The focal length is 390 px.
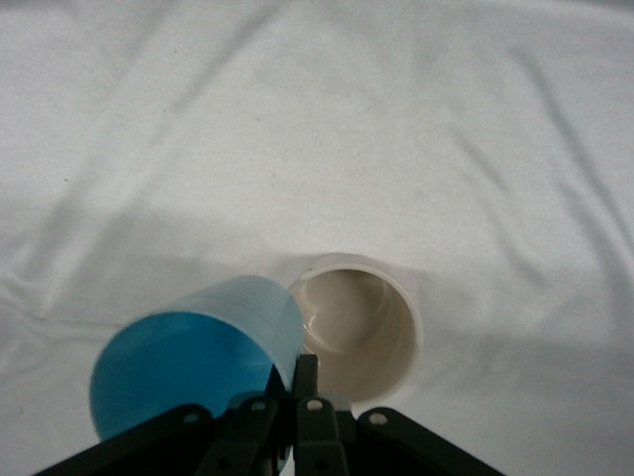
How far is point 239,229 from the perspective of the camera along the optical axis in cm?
32.1

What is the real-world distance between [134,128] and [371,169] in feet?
0.655

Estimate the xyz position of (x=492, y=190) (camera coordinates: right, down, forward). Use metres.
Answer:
(0.140, -0.042, 0.310)

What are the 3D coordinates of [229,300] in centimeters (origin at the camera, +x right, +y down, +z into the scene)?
(-3.8, 2.5, 16.2)

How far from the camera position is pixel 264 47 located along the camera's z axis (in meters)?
0.307

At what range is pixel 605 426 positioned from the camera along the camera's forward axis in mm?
323

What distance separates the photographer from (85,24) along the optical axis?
0.311 m

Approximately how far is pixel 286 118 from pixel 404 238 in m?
0.137

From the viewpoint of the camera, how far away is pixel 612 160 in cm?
30.4

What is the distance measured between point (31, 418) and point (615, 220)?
532 mm

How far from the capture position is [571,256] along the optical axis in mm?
312

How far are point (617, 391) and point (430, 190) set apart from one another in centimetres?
23.1

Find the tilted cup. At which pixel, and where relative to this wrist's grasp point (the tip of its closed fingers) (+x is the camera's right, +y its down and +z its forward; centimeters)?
[193, 358], offset (-5.4, -0.3, 3.0)

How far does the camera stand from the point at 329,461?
87 millimetres

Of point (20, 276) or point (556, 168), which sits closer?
point (556, 168)

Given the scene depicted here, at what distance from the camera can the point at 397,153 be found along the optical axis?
1.019ft

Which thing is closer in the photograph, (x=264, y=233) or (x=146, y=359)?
(x=146, y=359)

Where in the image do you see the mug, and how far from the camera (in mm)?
(362, 328), 322 mm
